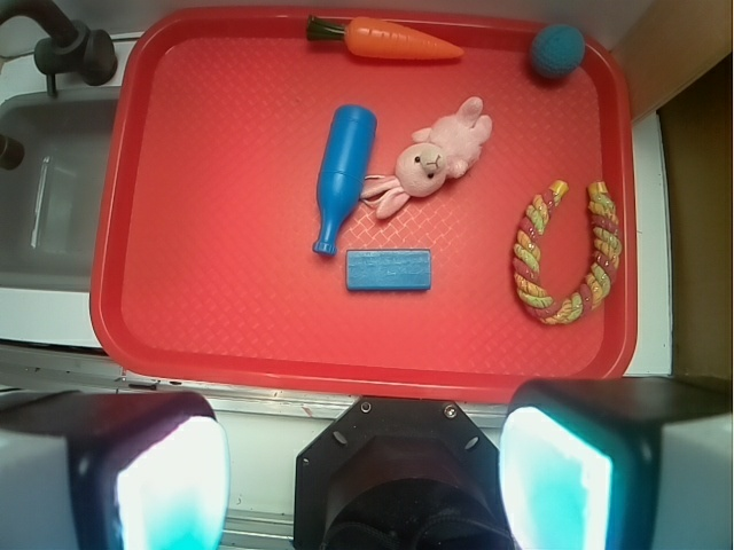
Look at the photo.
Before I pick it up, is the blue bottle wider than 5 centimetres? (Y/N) N
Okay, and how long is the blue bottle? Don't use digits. eleven centimetres
